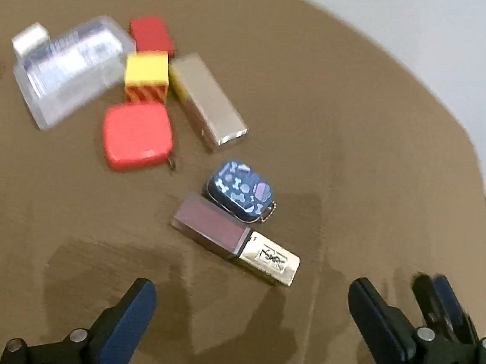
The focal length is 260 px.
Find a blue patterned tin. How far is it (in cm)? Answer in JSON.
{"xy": [240, 192], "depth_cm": 14.3}
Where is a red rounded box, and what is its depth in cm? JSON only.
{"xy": [138, 136], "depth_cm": 13.5}
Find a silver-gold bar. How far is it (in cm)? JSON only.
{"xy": [209, 103], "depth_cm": 15.7}
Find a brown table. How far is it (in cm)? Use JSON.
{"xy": [360, 159], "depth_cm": 22.5}
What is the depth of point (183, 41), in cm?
18.7
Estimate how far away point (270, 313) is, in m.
0.15
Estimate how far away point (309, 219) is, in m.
0.19
